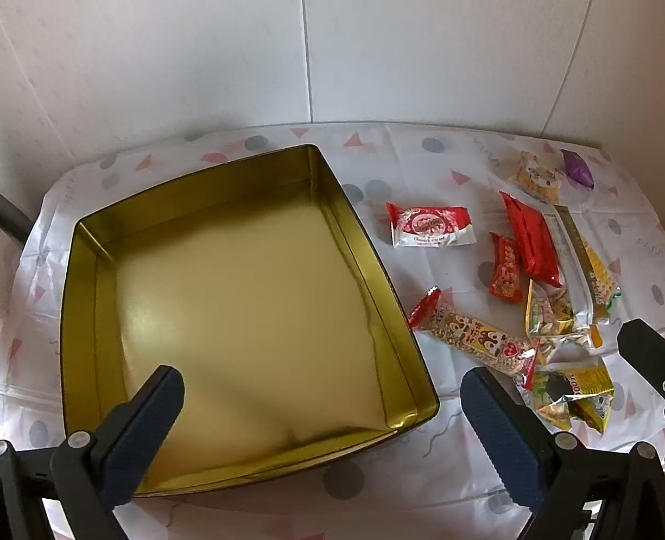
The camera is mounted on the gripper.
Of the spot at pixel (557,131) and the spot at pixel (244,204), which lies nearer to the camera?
The spot at pixel (244,204).
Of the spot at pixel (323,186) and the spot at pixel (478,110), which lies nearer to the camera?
The spot at pixel (323,186).
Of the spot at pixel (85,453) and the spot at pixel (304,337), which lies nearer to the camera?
The spot at pixel (85,453).
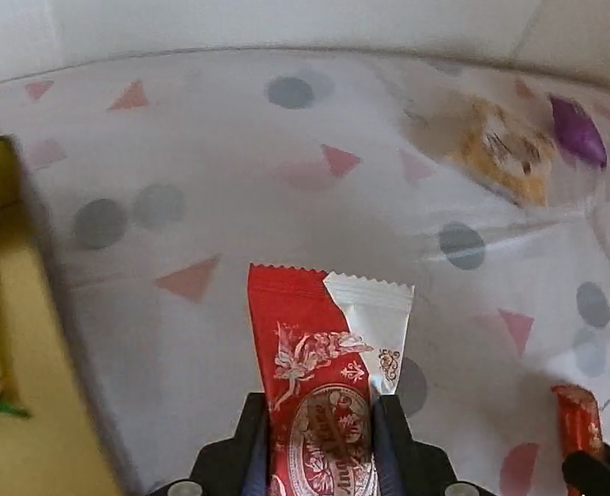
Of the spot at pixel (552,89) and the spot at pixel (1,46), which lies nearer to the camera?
The spot at pixel (1,46).
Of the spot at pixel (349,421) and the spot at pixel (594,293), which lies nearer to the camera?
The spot at pixel (349,421).
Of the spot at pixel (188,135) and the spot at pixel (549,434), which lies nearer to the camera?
The spot at pixel (549,434).
